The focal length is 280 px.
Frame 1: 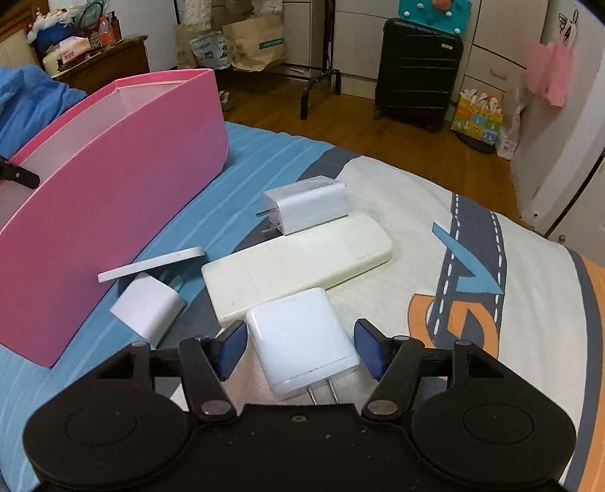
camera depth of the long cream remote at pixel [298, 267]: 19.2 cm.
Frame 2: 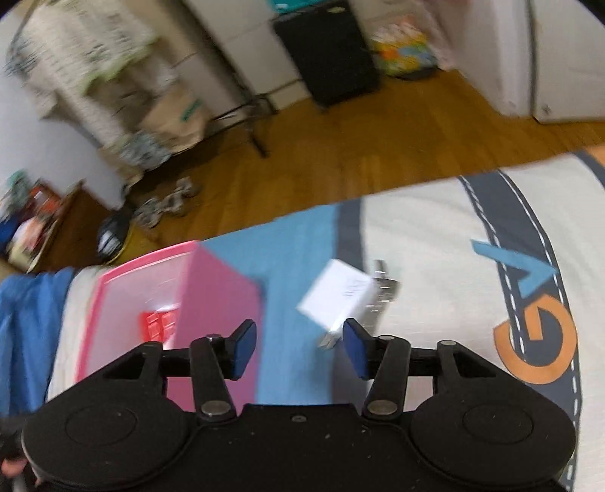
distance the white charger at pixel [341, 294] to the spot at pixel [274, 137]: 123.2 cm.
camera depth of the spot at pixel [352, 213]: 30.8 cm.
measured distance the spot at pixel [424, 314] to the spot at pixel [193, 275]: 18.9 cm.
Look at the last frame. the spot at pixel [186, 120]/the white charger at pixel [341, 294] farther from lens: The spot at pixel [186, 120].
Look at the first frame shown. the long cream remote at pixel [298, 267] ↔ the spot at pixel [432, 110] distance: 130.0 cm.
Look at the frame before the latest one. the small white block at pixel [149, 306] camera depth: 17.1 cm.
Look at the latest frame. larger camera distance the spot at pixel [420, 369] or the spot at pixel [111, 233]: The spot at pixel [111, 233].
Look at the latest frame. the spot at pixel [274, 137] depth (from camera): 127.7 cm.
